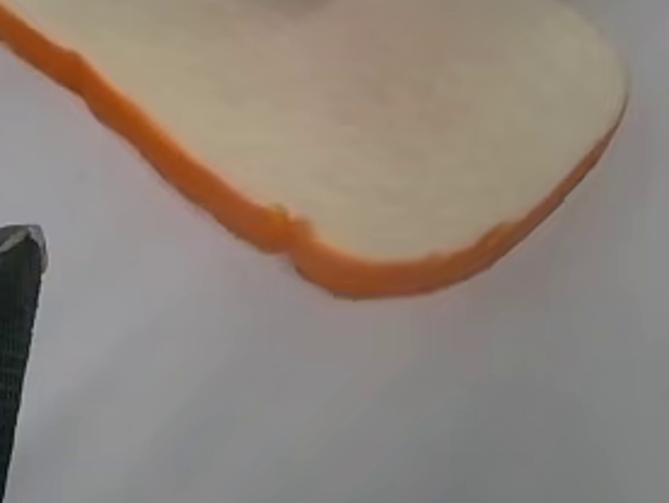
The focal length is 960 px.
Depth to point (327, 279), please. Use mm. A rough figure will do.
That's 202mm.
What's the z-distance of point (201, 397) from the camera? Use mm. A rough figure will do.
It's about 187mm away.
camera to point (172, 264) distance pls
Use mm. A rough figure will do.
203mm or so.
